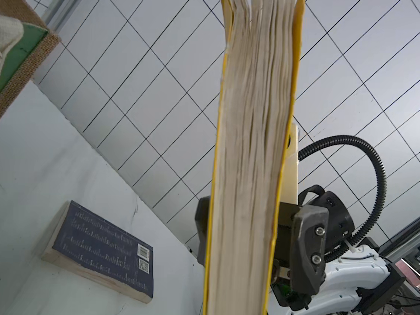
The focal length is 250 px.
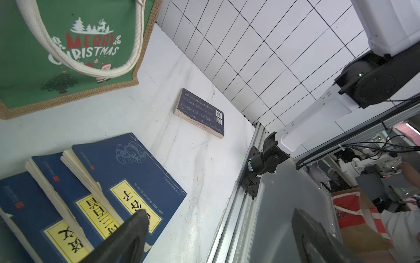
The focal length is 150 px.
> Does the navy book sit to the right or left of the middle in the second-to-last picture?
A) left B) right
A
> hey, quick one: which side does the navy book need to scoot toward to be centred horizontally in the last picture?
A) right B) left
A
